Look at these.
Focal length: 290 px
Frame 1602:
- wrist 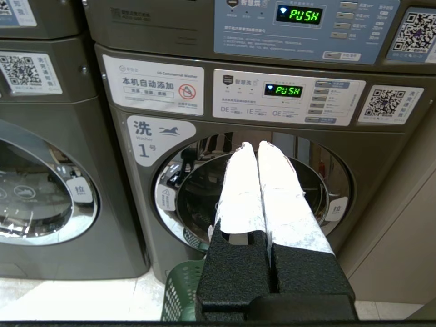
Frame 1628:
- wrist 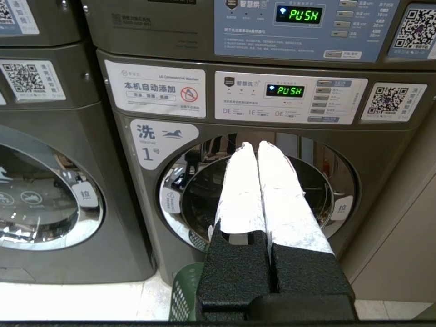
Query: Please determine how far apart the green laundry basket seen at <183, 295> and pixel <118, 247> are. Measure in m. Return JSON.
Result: {"result_m": 0.277}
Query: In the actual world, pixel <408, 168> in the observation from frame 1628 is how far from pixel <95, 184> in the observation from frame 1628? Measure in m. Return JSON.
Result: {"result_m": 0.820}
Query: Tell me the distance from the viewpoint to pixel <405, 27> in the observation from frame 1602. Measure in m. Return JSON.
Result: {"result_m": 0.458}
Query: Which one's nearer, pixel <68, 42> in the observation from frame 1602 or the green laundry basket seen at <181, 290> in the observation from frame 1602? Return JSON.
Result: {"result": "pixel <68, 42> in the observation from frame 1602"}
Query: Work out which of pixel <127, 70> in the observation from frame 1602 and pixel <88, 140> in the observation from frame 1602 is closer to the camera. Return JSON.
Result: {"result": "pixel <127, 70> in the observation from frame 1602"}
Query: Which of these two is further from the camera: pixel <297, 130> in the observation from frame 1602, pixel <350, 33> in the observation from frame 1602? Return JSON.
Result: {"result": "pixel <297, 130> in the observation from frame 1602"}
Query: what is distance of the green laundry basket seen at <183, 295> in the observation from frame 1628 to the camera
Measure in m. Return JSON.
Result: {"result_m": 0.952}
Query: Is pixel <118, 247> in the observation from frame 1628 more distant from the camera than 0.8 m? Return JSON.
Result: {"result": true}
